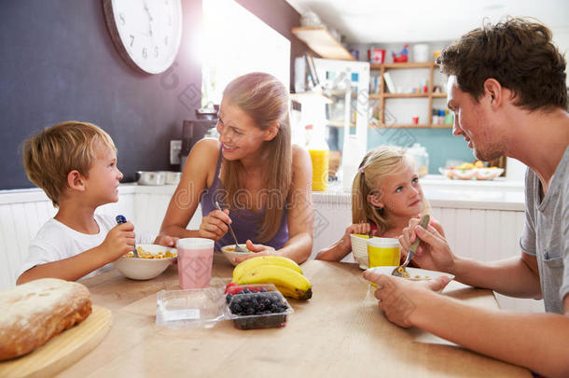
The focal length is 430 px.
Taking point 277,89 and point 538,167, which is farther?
point 277,89

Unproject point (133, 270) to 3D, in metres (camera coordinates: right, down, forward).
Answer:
(-0.39, 0.21, 1.11)

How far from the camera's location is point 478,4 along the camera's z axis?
504 centimetres

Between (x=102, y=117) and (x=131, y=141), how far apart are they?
0.93 feet

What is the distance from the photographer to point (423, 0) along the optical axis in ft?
16.0

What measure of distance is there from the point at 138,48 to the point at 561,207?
7.39 ft

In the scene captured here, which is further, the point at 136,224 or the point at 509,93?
the point at 136,224

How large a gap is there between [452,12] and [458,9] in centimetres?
12

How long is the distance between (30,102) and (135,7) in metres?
0.91

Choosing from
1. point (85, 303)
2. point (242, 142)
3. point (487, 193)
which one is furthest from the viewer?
point (487, 193)

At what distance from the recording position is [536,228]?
1.09 metres

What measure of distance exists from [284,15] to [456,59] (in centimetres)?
410

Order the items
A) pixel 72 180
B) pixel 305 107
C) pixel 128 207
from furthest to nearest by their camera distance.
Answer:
pixel 305 107, pixel 128 207, pixel 72 180

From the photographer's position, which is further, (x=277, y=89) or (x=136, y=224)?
(x=136, y=224)

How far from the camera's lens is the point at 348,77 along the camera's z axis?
597 centimetres

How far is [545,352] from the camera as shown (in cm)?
67

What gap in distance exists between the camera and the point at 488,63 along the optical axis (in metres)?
1.01

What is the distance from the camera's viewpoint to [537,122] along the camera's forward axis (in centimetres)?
100

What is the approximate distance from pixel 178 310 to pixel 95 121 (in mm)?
1662

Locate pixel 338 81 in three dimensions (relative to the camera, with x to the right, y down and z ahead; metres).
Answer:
(0.74, -1.49, 5.94)

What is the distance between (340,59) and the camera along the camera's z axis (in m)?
6.44

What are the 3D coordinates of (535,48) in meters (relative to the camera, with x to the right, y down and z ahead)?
(0.59, -0.33, 1.01)

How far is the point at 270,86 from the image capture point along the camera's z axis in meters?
1.63
